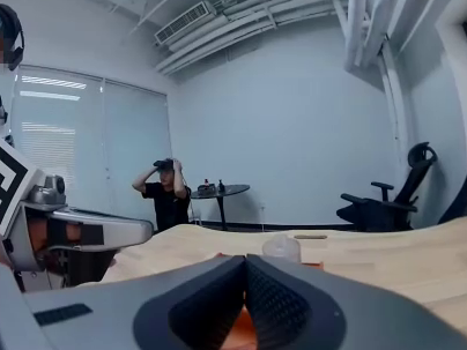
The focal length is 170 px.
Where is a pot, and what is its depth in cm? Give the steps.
Pixel: (281, 246)
Edges: (263, 243), (301, 250)
Span in the image = sqrt((301 - 263)**2 + (250 - 243)**2) = 39 px
Physical span ~ 6.5 cm
Depth = focal length * physical span / span in the image = 170 * 6.5 / 39 = 28.3 cm
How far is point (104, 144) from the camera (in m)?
1.78
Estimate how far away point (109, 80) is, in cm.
178.4
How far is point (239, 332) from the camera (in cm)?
23.7
